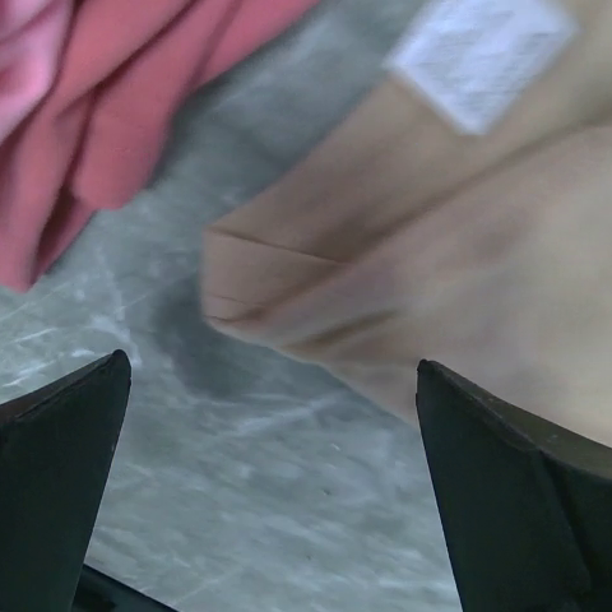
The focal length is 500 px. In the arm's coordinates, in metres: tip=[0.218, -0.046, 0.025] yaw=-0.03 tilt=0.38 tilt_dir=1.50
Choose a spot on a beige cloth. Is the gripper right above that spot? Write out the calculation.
Beige cloth: at (523, 242)
Going straight down, the gripper lands at: (273, 336)
Gap right in the image ≈ 0.074 m
Gap up in the image ≈ 0.034 m
Image right, in the arm's axes = (cos(yaw), sin(yaw)) = (cos(-0.03), sin(-0.03)) = (1.000, -0.030)
Image up, in the arm's axes = (-sin(yaw), cos(yaw)) = (0.030, 1.000)
Move = gap right × image right + gap up × image up = 0.074 × (1.000, -0.030) + 0.034 × (0.030, 1.000) = (0.075, 0.032) m
Goal = tip + move = (0.218, -0.046) + (0.075, 0.032) = (0.293, -0.014) m
Length of the move = √(0.075² + 0.032²) = 0.082 m
Lined up (within 0.02 m)? 0.082 ≥ 0.02, so no
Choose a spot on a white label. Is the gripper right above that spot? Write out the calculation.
White label: at (478, 51)
Going straight down, the gripper lands at: (273, 336)
Gap right in the image ≈ 0.051 m
Gap up in the image ≈ 0.085 m
Image right, in the arm's axes = (cos(yaw), sin(yaw)) = (cos(-0.03), sin(-0.03)) = (1.000, -0.030)
Image up, in the arm's axes = (-sin(yaw), cos(yaw)) = (0.030, 1.000)
Move = gap right × image right + gap up × image up = 0.051 × (1.000, -0.030) + 0.085 × (0.030, 1.000) = (0.054, 0.083) m
Goal = tip + move = (0.218, -0.046) + (0.054, 0.083) = (0.272, 0.037) m
Length of the move = √(0.054² + 0.083²) = 0.099 m
Lined up (within 0.02 m)? 0.099 ≥ 0.02, so no
